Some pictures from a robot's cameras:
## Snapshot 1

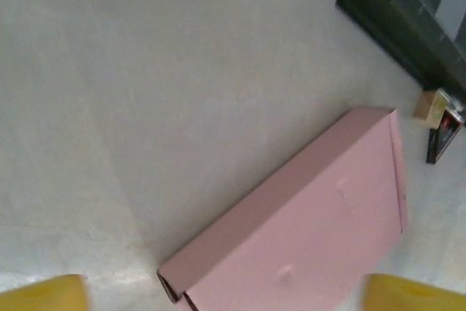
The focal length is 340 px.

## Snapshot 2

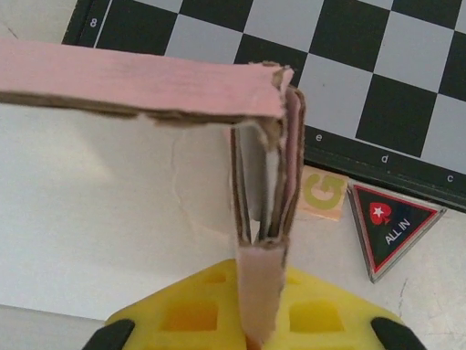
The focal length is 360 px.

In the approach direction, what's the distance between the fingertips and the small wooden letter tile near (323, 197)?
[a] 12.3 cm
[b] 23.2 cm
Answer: a
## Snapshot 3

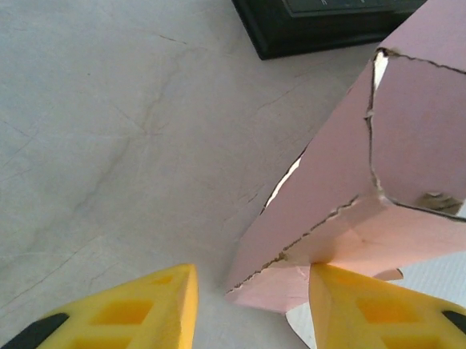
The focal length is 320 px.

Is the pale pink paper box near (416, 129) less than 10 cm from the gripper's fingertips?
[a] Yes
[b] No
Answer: a
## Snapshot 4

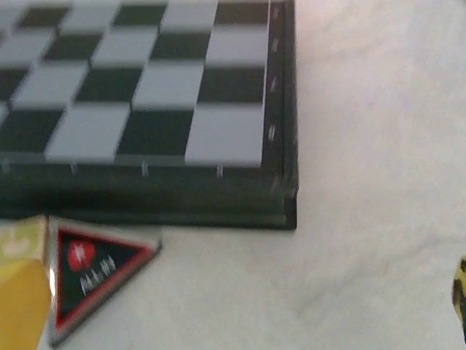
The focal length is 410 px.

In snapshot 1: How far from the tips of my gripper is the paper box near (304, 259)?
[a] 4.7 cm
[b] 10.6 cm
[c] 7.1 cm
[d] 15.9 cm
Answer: d
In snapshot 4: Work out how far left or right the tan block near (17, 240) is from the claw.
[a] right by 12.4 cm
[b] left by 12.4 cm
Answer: b
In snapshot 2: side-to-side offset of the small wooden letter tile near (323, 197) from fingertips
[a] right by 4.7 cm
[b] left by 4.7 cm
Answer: a
